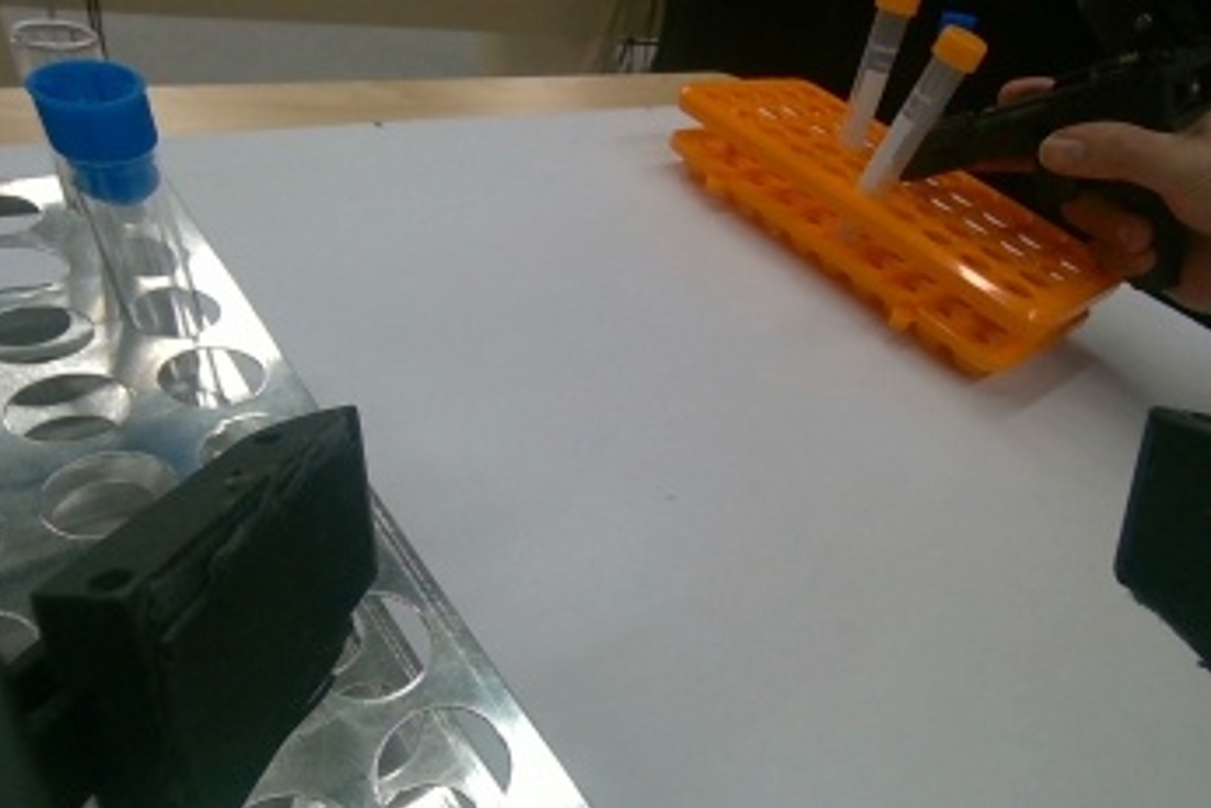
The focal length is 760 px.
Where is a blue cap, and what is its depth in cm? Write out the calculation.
Location: (89, 96)
Edge pixels: (52, 149), (149, 109)
Size in pixels = √((149 - 52)² + (149 - 109)²) = 105 px
Actual size ≈ 1.6 cm
Distance = focal length · actual size / size in pixels = 760 · 1.6 / 105 = 11.6 cm
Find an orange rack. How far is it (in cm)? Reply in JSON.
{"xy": [981, 281], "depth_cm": 34.8}
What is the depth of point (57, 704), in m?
0.055
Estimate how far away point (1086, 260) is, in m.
0.397
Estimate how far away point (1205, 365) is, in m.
0.453
